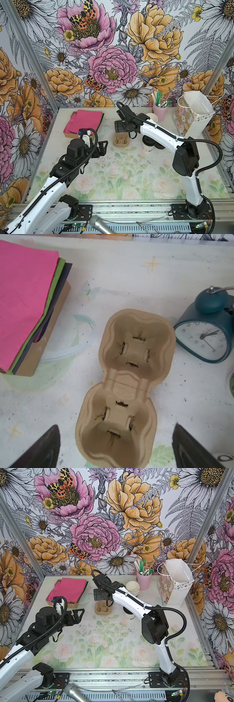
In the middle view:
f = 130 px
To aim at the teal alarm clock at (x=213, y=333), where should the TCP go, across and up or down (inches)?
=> 5.4 in right, 1.2 in up.
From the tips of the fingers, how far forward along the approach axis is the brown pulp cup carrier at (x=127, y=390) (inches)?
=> 3.2 in.
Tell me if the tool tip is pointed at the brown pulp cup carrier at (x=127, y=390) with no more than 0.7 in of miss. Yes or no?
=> No.
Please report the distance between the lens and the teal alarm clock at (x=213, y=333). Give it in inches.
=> 7.2 in.
